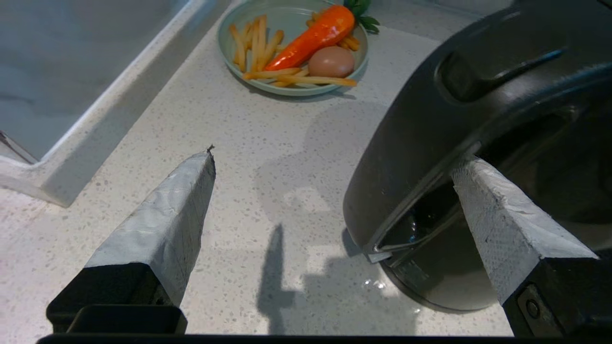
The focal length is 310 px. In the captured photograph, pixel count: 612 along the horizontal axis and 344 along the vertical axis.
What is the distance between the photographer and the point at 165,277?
0.272 feet

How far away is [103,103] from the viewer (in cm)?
31.4

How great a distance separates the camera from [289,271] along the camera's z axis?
28.2cm

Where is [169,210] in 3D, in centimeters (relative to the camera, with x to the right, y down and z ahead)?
(-4.0, 1.0, 9.1)

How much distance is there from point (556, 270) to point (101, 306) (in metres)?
0.101

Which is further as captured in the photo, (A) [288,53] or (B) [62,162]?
(A) [288,53]

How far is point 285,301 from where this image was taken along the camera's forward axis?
26.7 centimetres

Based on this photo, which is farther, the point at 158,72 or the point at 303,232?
the point at 158,72

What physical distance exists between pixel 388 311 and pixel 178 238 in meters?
0.231

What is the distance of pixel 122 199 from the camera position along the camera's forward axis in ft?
1.004

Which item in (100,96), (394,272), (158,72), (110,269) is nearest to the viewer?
(110,269)

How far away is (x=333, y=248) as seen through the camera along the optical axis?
0.977 ft

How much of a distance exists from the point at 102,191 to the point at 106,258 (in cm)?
28.0

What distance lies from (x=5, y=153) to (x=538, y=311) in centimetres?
36.4

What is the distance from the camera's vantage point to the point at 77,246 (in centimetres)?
27.7

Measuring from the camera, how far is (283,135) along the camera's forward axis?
366mm

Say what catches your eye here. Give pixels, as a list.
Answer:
- handle (420, 143)

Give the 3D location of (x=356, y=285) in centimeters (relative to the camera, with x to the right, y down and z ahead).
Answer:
(4.5, 9.9, 27.8)
